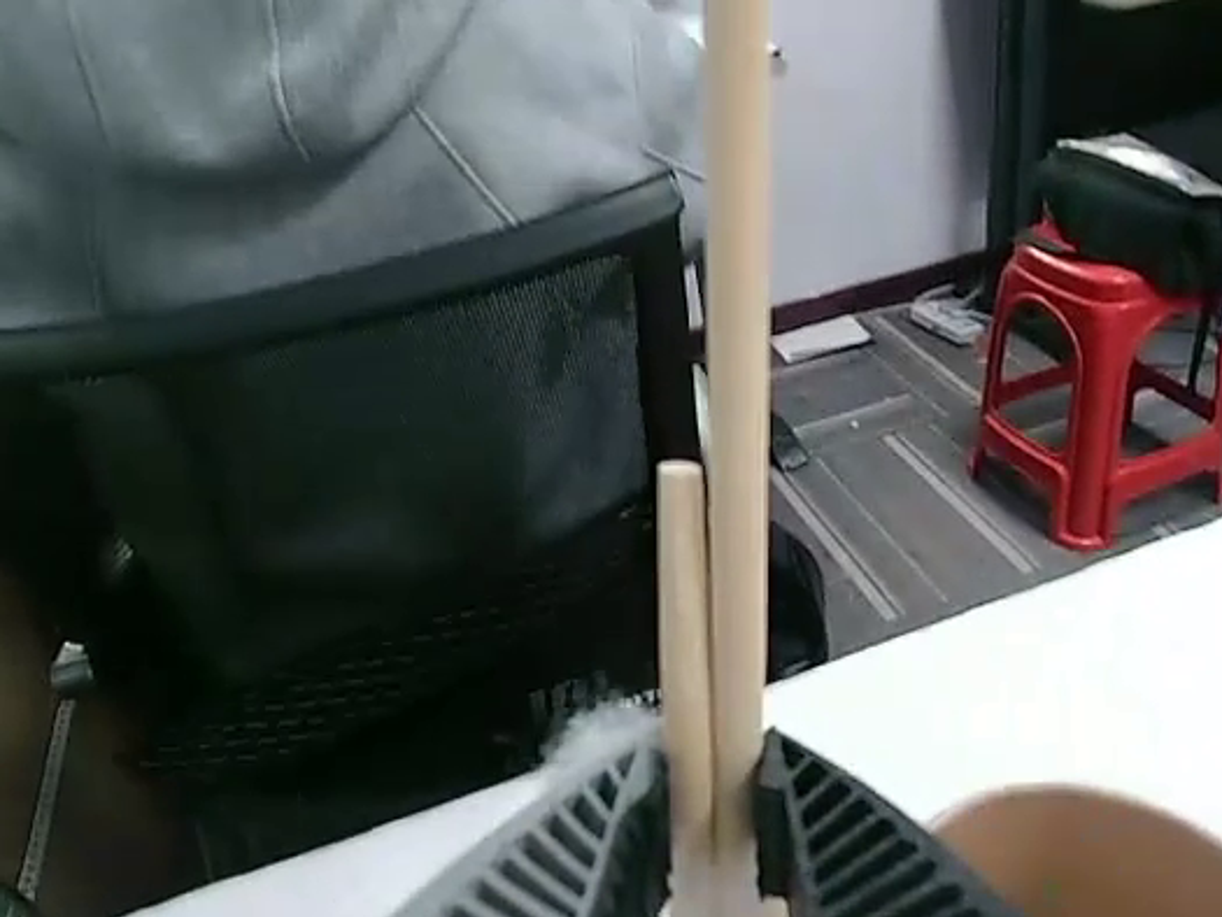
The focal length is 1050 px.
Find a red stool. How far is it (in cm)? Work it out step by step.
Pixel: (1104, 303)
Edge pixels: (1088, 548), (1130, 272)
Size in pixels = sqrt((1130 - 1088)^2 + (548 - 272)^2) = 279 px
True size ≈ 46.5 cm
Distance from the camera = focal length * true size / size in pixels = 1050 * 46.5 / 279 = 175.0 cm
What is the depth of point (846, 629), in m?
1.709
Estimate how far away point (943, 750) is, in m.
0.455
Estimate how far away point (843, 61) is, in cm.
241.4
